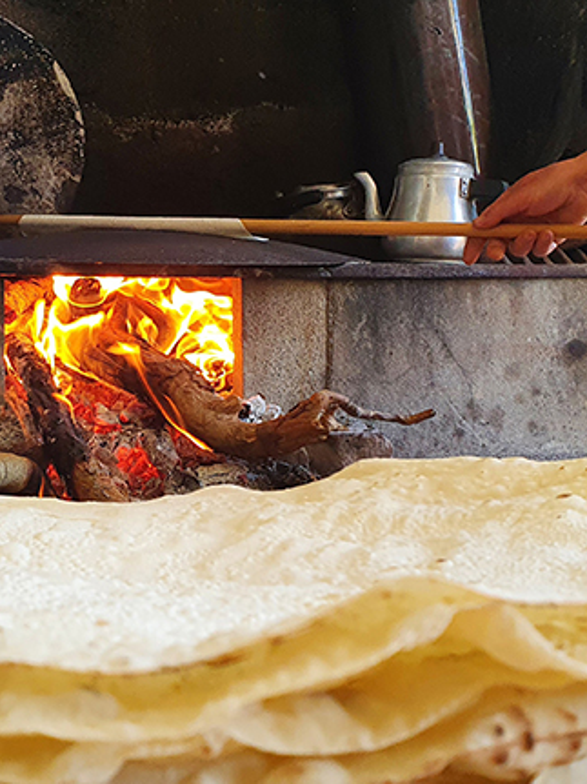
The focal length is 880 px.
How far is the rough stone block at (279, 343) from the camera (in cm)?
275.8
